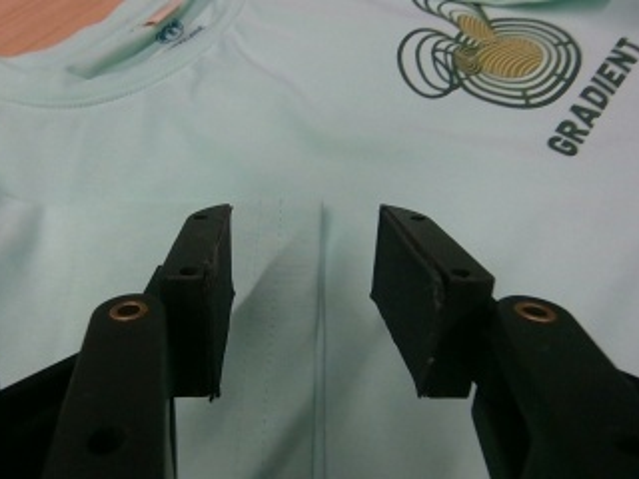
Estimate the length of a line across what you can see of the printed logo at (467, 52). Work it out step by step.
Actual size ≈ 6.6 cm
Edges: (401, 44), (579, 66)
Size in the image = √((579 - 401)² + (66 - 44)²) = 179 px
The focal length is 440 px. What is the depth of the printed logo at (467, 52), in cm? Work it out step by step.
Depth = focal length × actual size / size in the image = 440 × 6.6 / 179 = 16.2 cm
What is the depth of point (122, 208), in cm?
13.7
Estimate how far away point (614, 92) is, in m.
0.15
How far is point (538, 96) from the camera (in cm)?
15.5
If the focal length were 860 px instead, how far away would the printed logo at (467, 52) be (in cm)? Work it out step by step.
Depth = focal length × actual size / size in the image = 860 × 6.6 / 179 = 31.7 cm
